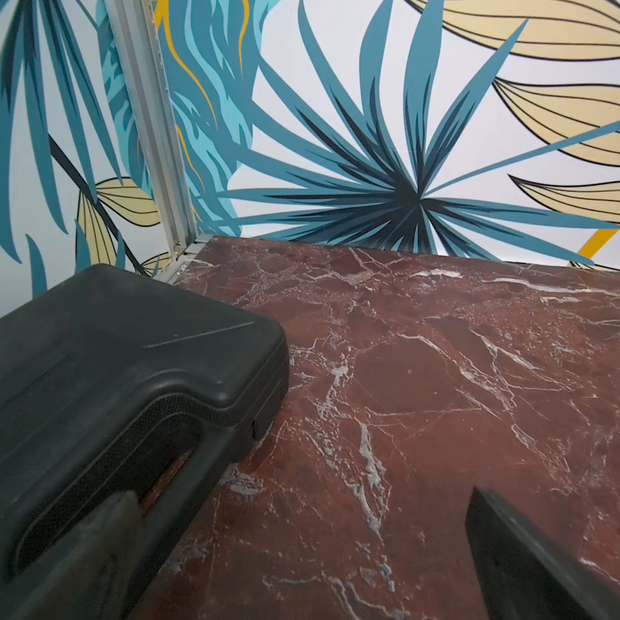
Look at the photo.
[INFO] L/R of the black plastic case @ (22, 401) w.r.t. gripper: Left
[INFO] fingertip approach distance the black plastic case @ (22, 401): 3.2 inches
